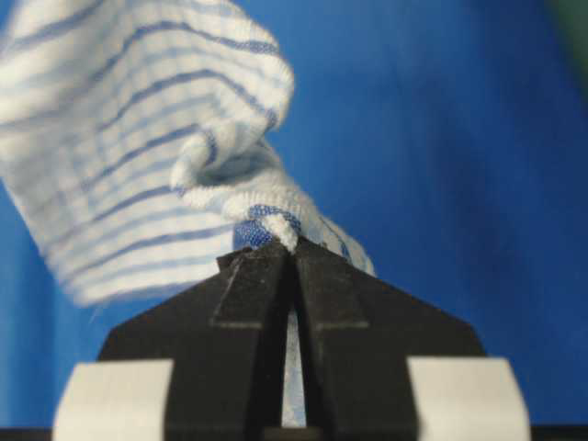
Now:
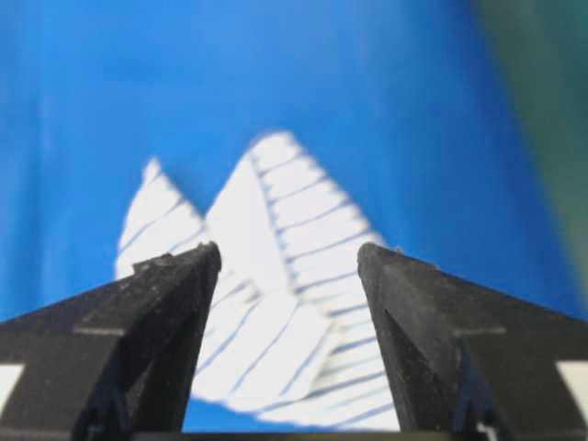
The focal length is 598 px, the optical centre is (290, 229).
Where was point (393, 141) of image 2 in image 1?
[427, 100]
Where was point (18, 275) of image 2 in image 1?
[28, 270]
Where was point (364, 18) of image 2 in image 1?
out of view
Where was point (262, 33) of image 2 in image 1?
out of view
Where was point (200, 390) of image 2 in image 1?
hidden
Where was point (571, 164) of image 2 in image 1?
out of view
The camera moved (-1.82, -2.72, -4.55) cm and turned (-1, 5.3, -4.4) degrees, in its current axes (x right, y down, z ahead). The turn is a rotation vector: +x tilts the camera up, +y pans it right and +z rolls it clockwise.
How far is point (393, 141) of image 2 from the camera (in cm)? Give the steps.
In image 1: (427, 100)
Lens distortion: small
With the camera's turn undone = (427, 100) rotated by (1, -5.3, 4.4) degrees = (380, 100)
Shift in y = 100 - 141 = -41 px
Pixels from centre = 100 - 229 = -129 px
Depth = (focal length · move down - pixels from centre · move ahead) / shift = (598 · (-2.72) - (-129) · (-4.55)) / (-41) = (-1626.56 - 586.95) / (-41) = -2213.51 / (-41) = 54.0 cm
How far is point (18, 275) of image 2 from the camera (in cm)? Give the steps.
In image 1: (28, 270)
Lens distortion: small
With the camera's turn undone = (28, 270) rotated by (1, -5.3, 4.4) degrees = (-43, 238)
Shift in x = -43 - 18 = -61 px
Pixels from centre = -43 - 290 = -333 px
Depth = (focal length · move right - pixels from centre · move ahead) / shift = (598 · (-1.82) - (-333) · (-4.55)) / (-61) = (-1088.36 - 1515.15) / (-61) = -2603.51 / (-61) = 42.7 cm
